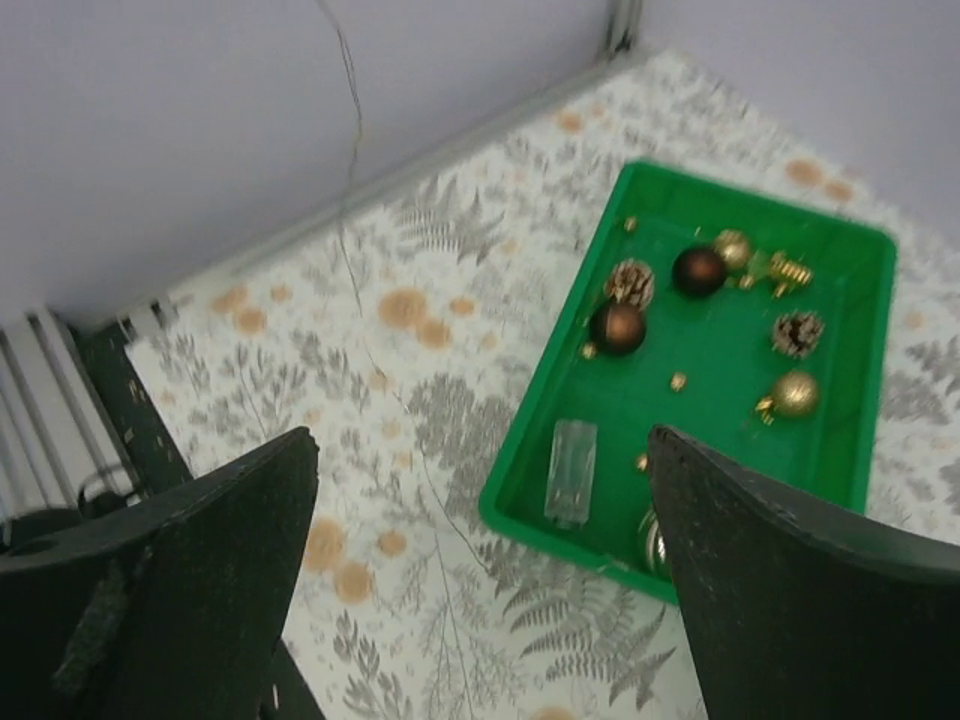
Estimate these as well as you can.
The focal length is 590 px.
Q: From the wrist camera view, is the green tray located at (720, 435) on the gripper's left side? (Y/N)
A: N
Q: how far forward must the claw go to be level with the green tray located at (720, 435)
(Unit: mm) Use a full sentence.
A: Measured along the approach axis, the fingertips are short of the green tray located at (720, 435) by 186 mm.
